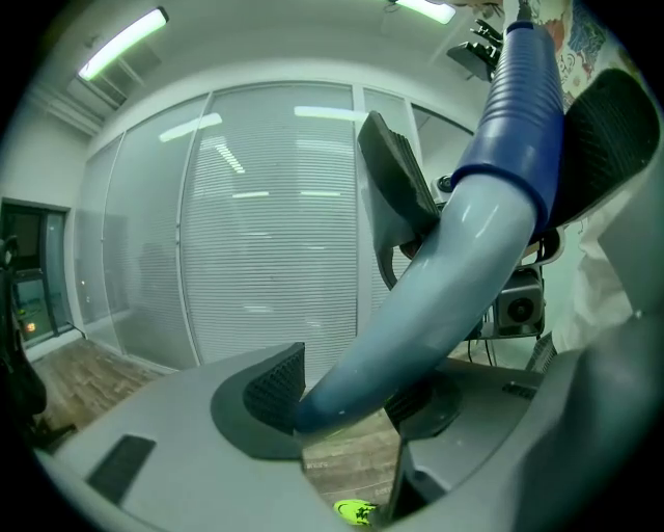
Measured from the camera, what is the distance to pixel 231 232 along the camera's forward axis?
85.7cm

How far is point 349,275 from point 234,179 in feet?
3.196

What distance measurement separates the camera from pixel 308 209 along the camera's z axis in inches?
36.31

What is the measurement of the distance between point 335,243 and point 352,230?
0.137 metres

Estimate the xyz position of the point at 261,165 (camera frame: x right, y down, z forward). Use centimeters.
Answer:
(-48.2, -64.2, 85.3)

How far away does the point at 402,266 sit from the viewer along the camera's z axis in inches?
40.72

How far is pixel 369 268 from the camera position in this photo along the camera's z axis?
997 millimetres

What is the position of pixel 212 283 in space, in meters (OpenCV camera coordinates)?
(-0.804, 0.114, 0.853)

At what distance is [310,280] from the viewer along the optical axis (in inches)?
37.41

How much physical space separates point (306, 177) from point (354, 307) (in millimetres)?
892

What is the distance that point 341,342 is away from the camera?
1.013 metres

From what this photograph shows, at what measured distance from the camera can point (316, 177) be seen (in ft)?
3.001

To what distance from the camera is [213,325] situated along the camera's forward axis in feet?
2.840

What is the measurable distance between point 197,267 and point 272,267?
528 mm
